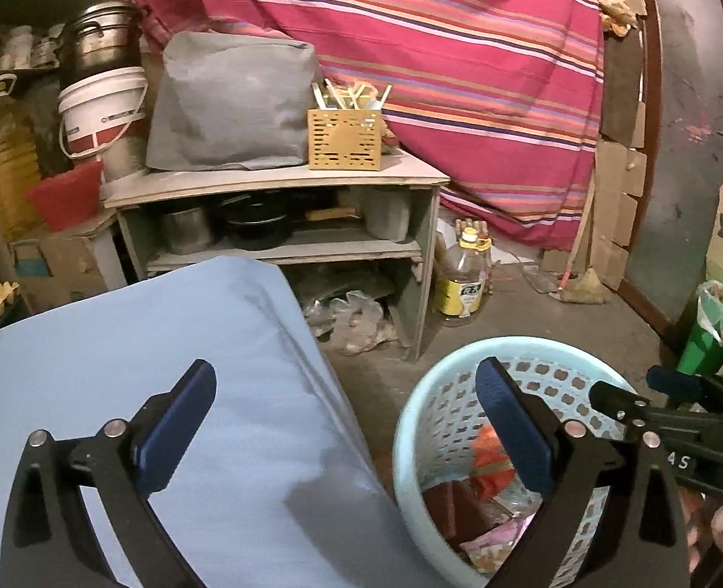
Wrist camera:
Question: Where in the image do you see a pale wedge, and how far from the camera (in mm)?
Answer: There isn't a pale wedge in this view.

